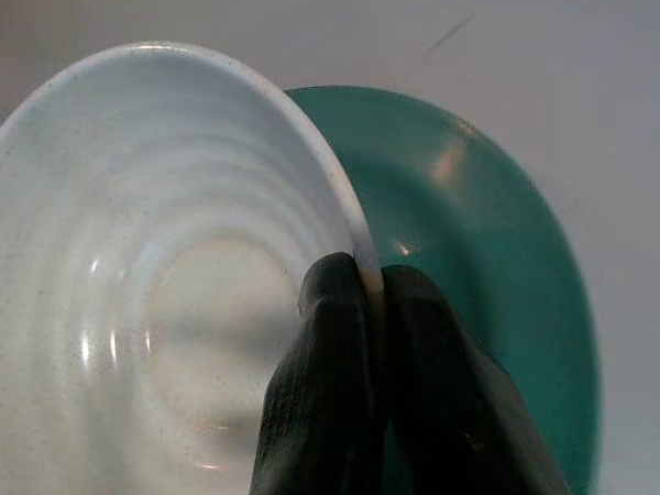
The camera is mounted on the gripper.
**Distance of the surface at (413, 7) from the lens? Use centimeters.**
Estimated at 22.4 cm.

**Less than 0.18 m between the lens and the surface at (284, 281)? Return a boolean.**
true

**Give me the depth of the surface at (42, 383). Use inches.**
Roughly 6.2 in.

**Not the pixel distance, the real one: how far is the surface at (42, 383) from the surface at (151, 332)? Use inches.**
Approximately 1.6 in.

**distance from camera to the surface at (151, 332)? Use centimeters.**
I'd estimate 16.0 cm.

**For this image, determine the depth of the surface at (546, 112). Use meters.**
I'd estimate 0.162 m.

